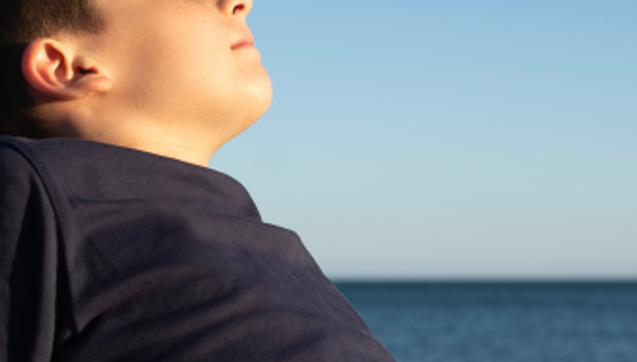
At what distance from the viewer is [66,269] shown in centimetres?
124

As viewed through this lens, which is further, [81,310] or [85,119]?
[85,119]

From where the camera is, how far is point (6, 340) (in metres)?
1.21

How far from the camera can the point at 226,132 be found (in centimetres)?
169

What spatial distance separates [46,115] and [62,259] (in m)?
0.45

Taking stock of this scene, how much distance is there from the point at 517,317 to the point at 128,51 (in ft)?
259

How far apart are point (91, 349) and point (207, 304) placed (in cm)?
15

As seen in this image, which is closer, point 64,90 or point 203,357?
point 203,357

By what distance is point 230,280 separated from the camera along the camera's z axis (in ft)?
4.37

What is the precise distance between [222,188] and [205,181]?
0.14 feet

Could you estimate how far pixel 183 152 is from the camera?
1.66m

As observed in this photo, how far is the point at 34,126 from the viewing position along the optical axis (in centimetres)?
166

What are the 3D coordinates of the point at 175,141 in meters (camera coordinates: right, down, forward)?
(-0.23, -0.06, 1.64)

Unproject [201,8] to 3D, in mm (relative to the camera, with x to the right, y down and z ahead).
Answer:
(-186, -276, 1675)

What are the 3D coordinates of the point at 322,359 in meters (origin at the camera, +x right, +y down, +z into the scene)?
(0.00, 0.23, 1.32)

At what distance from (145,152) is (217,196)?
14 cm

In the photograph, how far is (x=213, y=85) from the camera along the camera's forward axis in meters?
1.62

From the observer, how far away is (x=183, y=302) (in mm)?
1287

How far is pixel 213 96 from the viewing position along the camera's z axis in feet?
5.34

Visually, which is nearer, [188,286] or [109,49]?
[188,286]

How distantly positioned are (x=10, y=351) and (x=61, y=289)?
0.30ft
